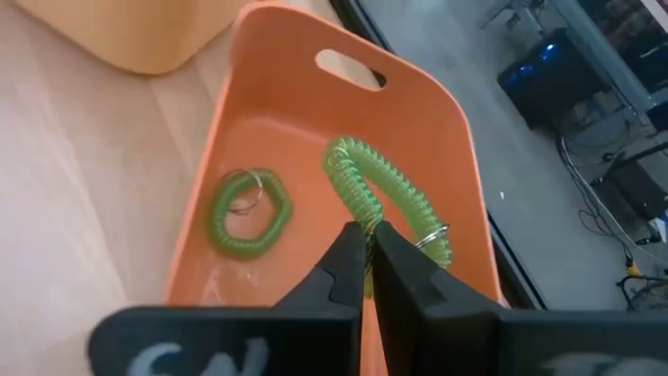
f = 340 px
does the camera sit more than 30 cm from the point at (49, 219)
A: Yes
B: No
B
Tell me the distance from the viewpoint to the point at (464, 331).
A: 16.7 cm
B: 2.3 cm
C: 8.6 cm
D: 4.4 cm
D
How far is the point at (18, 88) from me, looking through this camera?
A: 30.1 cm
B: 17.3 cm
B
Give me the range from the camera to the point at (522, 37).
A: 542.1 cm
B: 295.5 cm
B
Estimate the real-world distance between the point at (464, 331) and the point at (259, 258).
A: 29.0 cm
B: 9.0 cm
C: 16.2 cm
C
Identify whichever of the point at (585, 153) and the point at (100, 241) lies farther from the camera.
A: the point at (100, 241)
B: the point at (585, 153)
B
Any idea how far the point at (100, 241) is from the point at (585, 153)?
A: 89.3 cm
B: 45.4 cm
C: 345.7 cm
D: 175.7 cm
C
Depth estimate for the point at (259, 258), please.
A: 19.3 cm
B: 9.0 cm
A
